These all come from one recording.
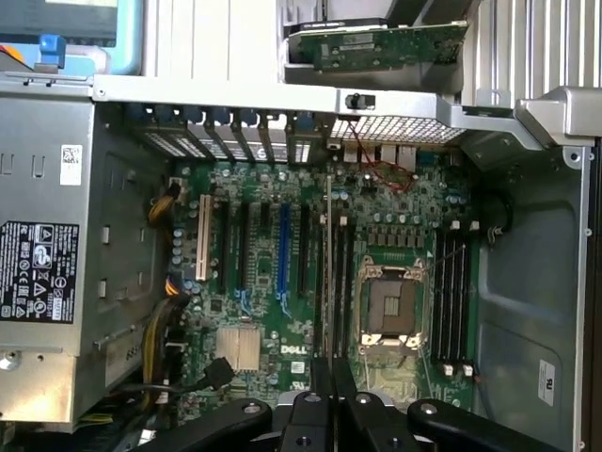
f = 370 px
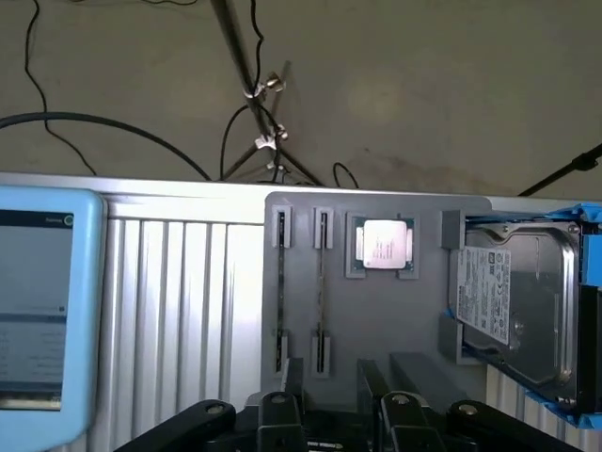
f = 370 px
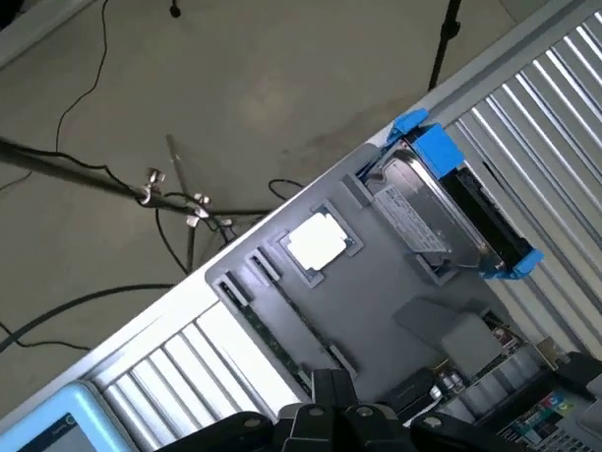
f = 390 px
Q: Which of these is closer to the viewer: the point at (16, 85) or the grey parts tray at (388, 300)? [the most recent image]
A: the grey parts tray at (388, 300)
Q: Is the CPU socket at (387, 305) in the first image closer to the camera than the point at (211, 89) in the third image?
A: yes
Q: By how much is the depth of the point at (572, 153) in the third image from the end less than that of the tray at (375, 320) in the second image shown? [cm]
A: 9.2 cm
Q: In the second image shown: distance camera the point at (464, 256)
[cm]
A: about 30.2 cm
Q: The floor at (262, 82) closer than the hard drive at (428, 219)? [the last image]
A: no
